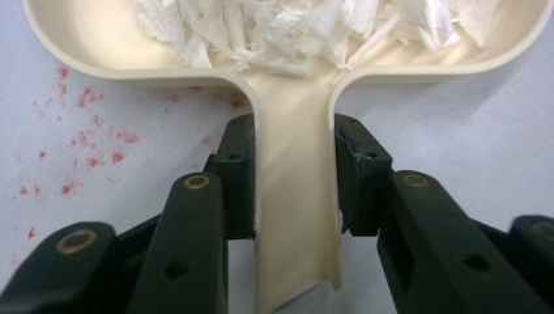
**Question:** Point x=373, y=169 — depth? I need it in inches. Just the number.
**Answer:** 2.9

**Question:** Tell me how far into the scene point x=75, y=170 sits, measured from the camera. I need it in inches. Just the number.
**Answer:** 4.4

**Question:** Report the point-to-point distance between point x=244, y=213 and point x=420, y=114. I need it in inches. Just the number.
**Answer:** 3.2

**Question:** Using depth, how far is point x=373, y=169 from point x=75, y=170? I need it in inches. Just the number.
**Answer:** 4.4

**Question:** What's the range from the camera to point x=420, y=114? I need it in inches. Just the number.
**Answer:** 4.4

